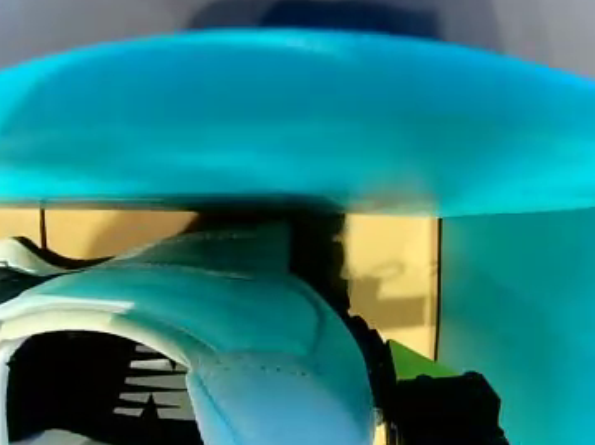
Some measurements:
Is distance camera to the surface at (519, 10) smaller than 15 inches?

Yes.

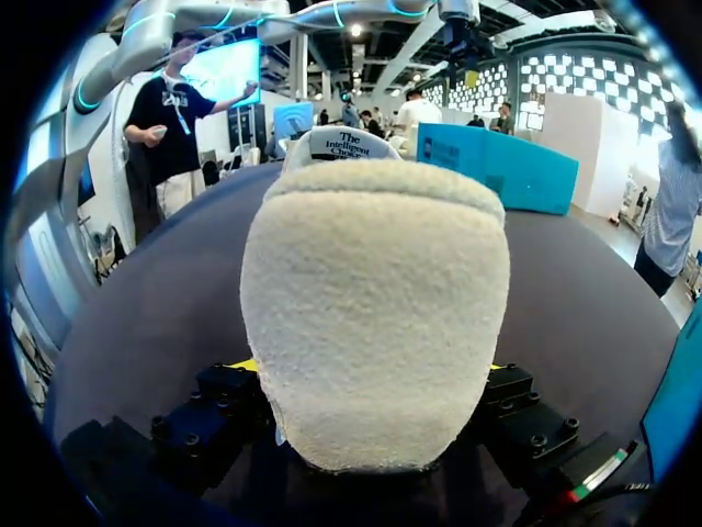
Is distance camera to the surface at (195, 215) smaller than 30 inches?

Yes.

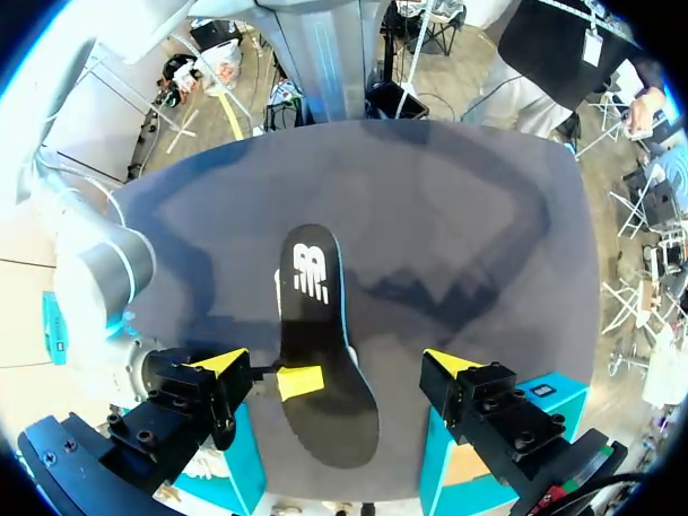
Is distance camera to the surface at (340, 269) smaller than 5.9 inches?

No.

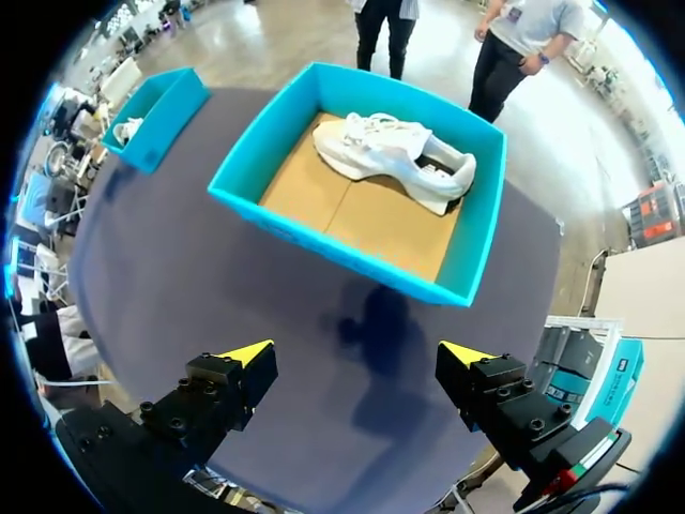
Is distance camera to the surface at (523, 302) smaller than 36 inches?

Yes.

